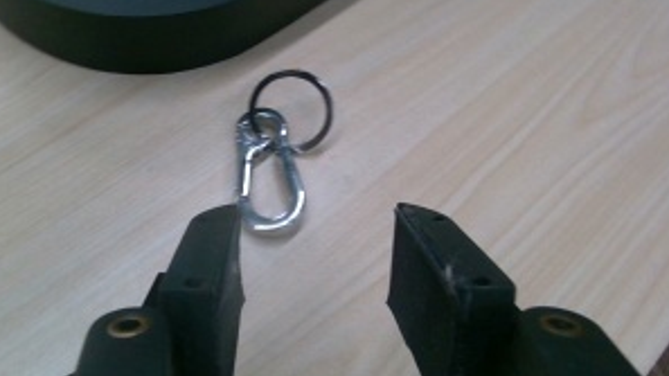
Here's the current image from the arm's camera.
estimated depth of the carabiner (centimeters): 17.6
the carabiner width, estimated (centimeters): 1.9
